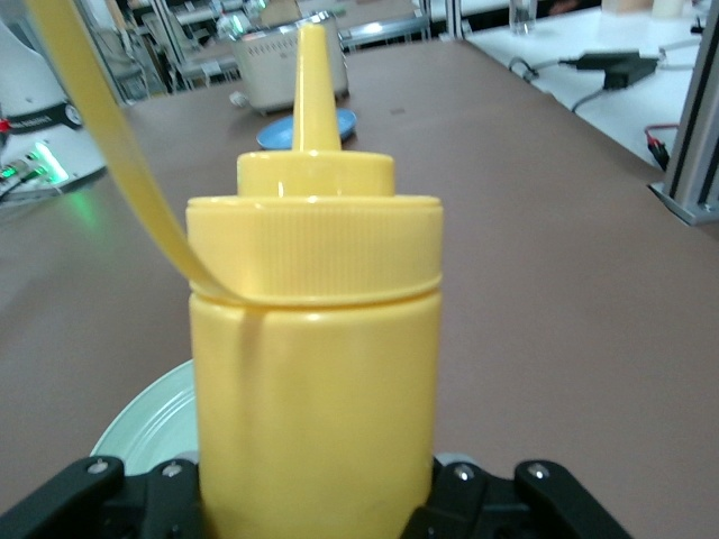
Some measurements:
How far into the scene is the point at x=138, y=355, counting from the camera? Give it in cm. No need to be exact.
44

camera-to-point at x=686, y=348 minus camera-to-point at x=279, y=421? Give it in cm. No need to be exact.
25

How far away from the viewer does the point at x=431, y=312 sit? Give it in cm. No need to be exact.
9

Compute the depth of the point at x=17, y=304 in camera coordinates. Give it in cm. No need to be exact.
56

